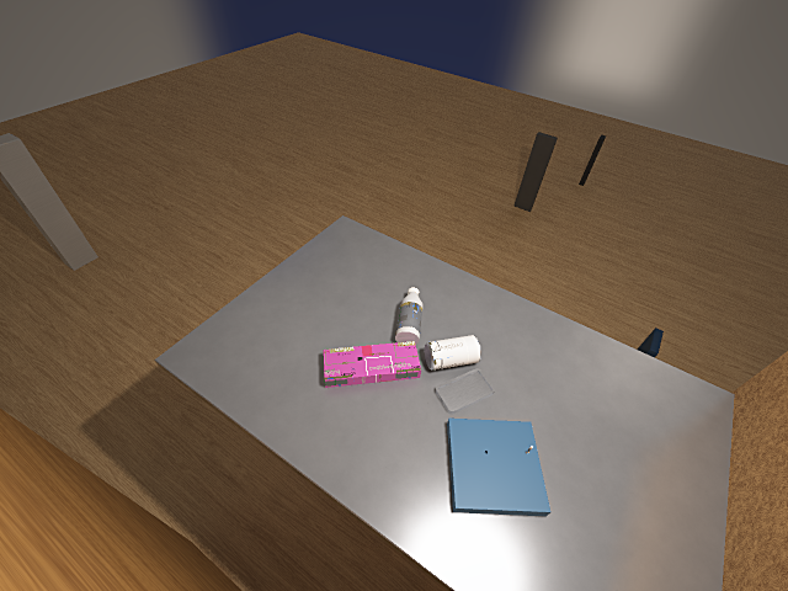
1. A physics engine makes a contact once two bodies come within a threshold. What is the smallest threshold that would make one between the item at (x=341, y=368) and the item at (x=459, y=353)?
approx. 0.020 metres
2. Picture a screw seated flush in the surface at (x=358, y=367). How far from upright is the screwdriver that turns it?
approx. 0 degrees
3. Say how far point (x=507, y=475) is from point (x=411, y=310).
approx. 0.421 metres
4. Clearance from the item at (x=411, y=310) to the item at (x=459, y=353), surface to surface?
approx. 0.020 metres
